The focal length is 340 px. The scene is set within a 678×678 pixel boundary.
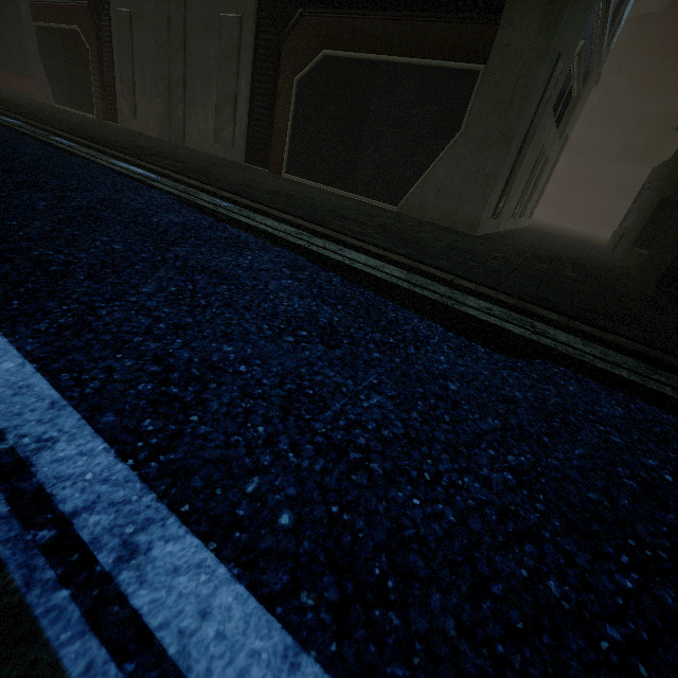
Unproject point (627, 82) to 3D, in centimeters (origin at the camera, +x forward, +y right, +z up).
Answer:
(3353, 2855, 2541)

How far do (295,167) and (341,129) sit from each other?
6.22ft

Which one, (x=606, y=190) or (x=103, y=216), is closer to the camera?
(x=103, y=216)

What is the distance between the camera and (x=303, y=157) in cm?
1020

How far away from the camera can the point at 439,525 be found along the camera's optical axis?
3.61ft

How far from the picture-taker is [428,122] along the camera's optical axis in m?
8.09

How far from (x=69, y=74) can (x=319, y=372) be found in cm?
2242

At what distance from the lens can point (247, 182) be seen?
24.1 ft

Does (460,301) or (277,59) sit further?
(277,59)

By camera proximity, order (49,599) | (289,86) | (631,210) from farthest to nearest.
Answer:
(631,210) > (289,86) > (49,599)

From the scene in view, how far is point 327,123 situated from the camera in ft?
31.1

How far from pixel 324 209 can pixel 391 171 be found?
138 inches

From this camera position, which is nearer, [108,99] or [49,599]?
[49,599]

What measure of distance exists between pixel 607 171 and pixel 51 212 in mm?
48487

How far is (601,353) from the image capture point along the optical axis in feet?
9.59

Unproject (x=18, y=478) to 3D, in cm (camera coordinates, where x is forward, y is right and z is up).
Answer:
(94, -89, -39)

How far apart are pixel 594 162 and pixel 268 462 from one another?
48794mm

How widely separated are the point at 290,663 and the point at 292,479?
47cm

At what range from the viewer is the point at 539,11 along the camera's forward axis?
6461mm

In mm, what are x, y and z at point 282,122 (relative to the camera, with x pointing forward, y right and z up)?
(10203, -1706, 6520)

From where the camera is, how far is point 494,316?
3.17m

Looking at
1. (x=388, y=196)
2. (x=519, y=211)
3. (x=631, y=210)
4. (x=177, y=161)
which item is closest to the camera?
(x=177, y=161)

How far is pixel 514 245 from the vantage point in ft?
27.1
